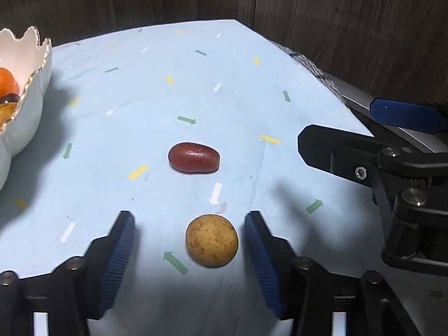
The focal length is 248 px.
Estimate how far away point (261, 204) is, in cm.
14.5
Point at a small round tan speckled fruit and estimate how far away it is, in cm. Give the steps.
Position in the image: (211, 240)
Endpoints: (185, 241), (238, 241)
Size in the image = 238 − 185 = 53 px
True size ≈ 2.6 cm
Distance from the camera = focal length × true size / size in the image = 248 × 2.6 / 53 = 12.2 cm
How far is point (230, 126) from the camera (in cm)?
19.0
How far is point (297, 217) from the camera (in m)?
0.137
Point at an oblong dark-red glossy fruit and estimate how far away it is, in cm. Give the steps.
Position in the image: (193, 157)
Endpoints: (167, 156), (219, 161)
Size in the image = √((219 − 167)² + (161 − 156)²) = 52 px
True size ≈ 3.4 cm
Distance from the camera = focal length × true size / size in the image = 248 × 3.4 / 52 = 16.2 cm
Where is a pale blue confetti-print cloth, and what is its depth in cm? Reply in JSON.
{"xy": [152, 88], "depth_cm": 22.8}
